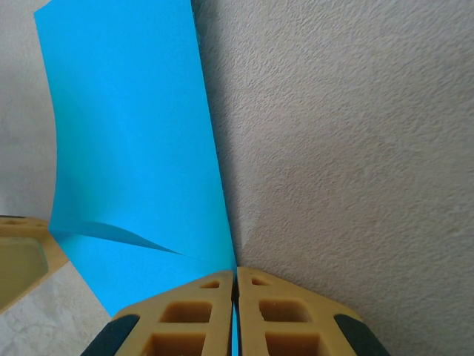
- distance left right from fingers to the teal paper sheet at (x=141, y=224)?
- Left: 3.8cm.
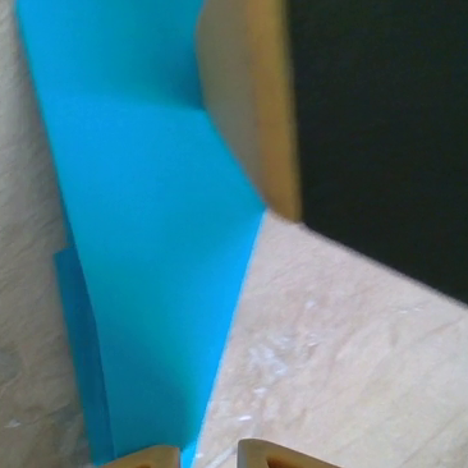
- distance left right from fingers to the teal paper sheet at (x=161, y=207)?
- Left: 0.8cm.
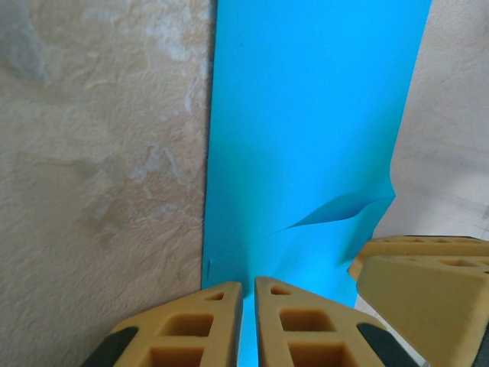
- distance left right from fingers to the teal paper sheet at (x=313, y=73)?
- Right: 2.0cm.
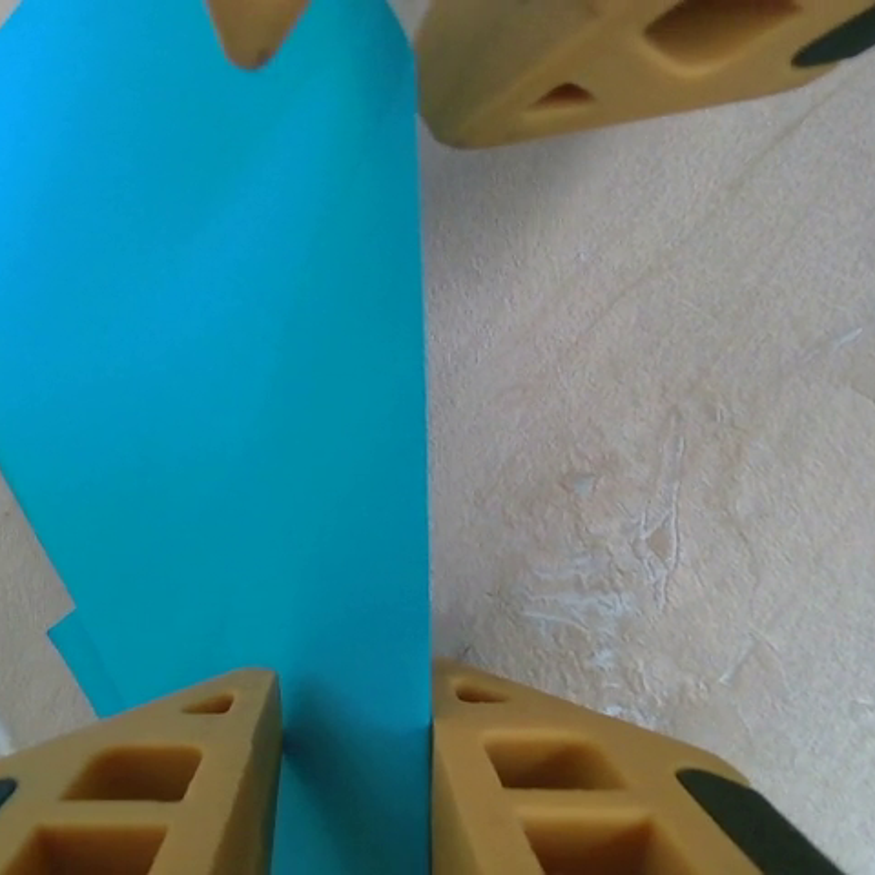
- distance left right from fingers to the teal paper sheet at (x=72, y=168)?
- Left: 5.1cm.
